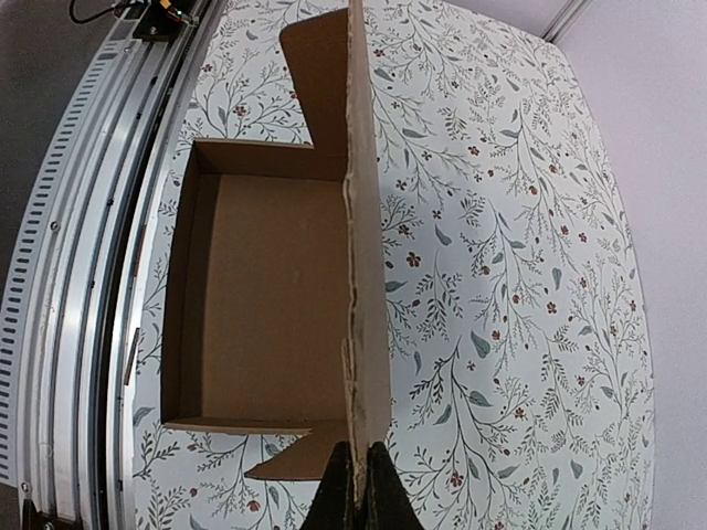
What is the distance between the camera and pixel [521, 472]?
About 359 mm from the camera.
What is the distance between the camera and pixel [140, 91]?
About 395 mm from the camera.
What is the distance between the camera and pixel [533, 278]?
About 444 mm from the camera.
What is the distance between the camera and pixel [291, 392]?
About 330 mm from the camera.
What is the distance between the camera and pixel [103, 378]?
About 305 mm from the camera.
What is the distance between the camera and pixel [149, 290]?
About 328 mm from the camera.
